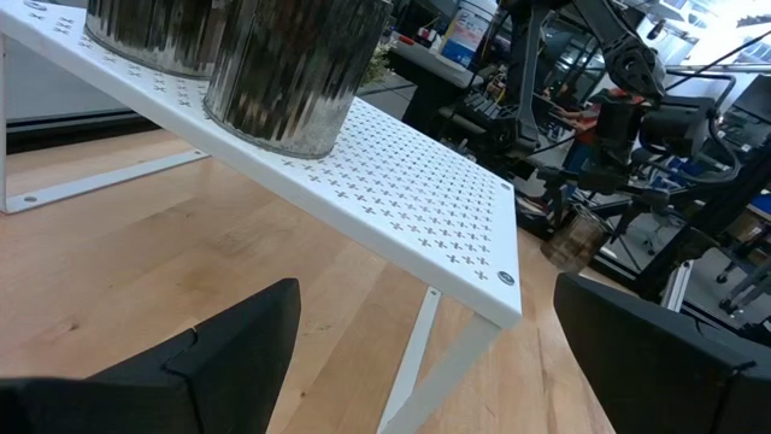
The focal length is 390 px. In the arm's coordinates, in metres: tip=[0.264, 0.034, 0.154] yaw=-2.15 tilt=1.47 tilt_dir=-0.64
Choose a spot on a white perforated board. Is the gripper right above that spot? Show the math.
White perforated board: pixel (402, 194)
Spot straight below the gripper: below the image
Error right in the image ~ 0.010 m
Error up in the image ~ 0.126 m
Image right, in the arm's axes = (cos(yaw), sin(yaw)) = (cos(-2.15), sin(-2.15)) = (-0.547, -0.837)
Image up, in the arm's axes = (-sin(yaw), cos(yaw)) = (0.837, -0.547)
Move = error right * image right + error up * image up = 0.010 * (-0.547, -0.837) + 0.126 * (0.837, -0.547) = (0.100, -0.077) m
New position = tip + move = (0.264, 0.034) + (0.100, -0.077) = (0.364, -0.043) m
Length of the move = sqrt(0.100**2 + (-0.077)**2) = 0.126 m
Lined up (within 0.02 m)? 0.126 >= 0.02, so no
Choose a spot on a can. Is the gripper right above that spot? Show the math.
Can: pixel (298, 42)
Spot straight below the gripper: below the image
Error right in the image ~ -0.073 m
Error up in the image ~ 0.108 m
Image right, in the arm's axes = (cos(yaw), sin(yaw)) = (cos(-2.15), sin(-2.15)) = (-0.547, -0.837)
Image up, in the arm's axes = (-sin(yaw), cos(yaw)) = (0.837, -0.547)
Move = error right * image right + error up * image up = -0.073 * (-0.547, -0.837) + 0.108 * (0.837, -0.547) = (0.130, 0.002) m
New position = tip + move = (0.264, 0.034) + (0.130, 0.002) = (0.394, 0.036) m
Length of the move = sqrt(0.130**2 + 0.002**2) = 0.130 m
Lined up (within 0.02 m)? 0.130 >= 0.02, so no
